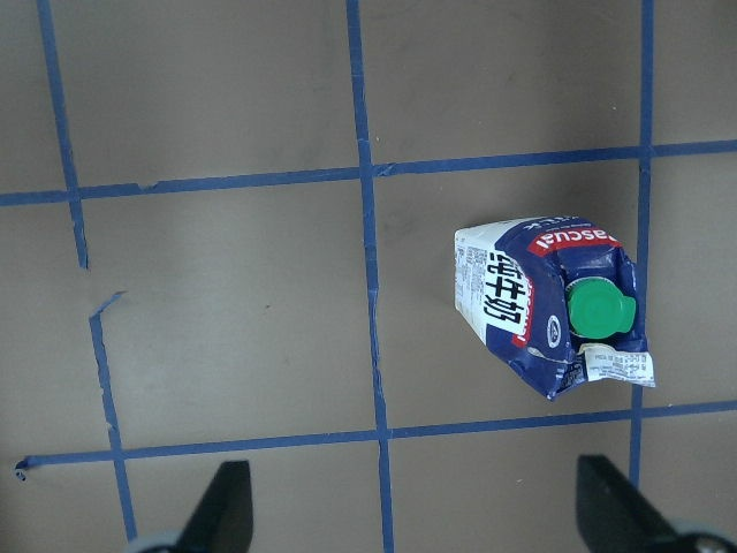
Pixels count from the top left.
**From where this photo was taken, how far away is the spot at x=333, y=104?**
Along the camera's viewing axis, the spot at x=333, y=104 is 17.2 inches out.

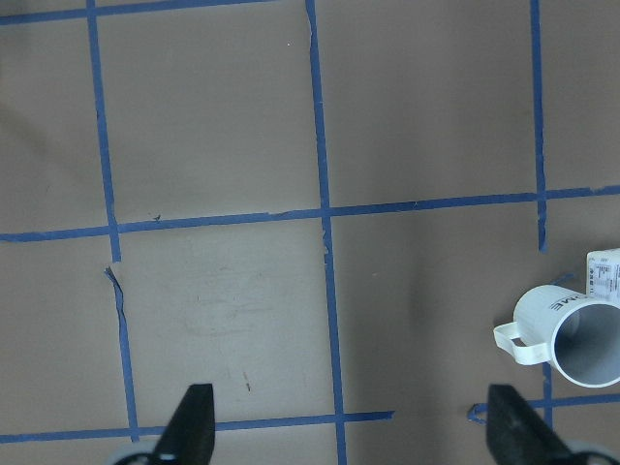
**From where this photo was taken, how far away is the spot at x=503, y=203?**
Along the camera's viewing axis, the spot at x=503, y=203 is 19.6 inches out.

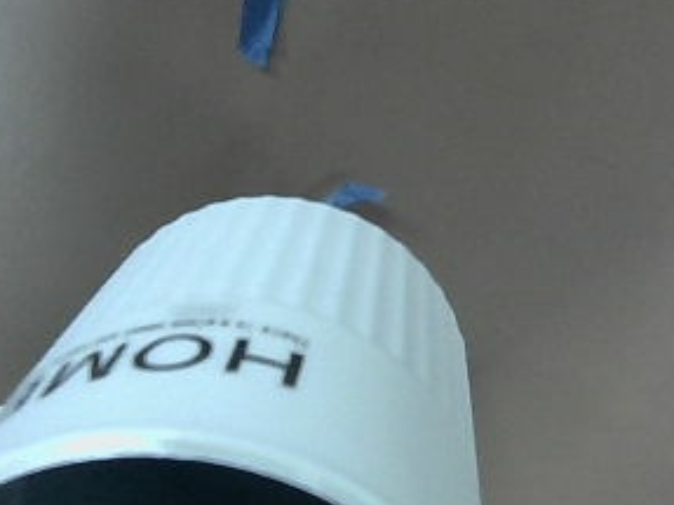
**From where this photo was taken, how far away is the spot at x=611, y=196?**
Along the camera's viewing axis, the spot at x=611, y=196 is 9.6 inches out.

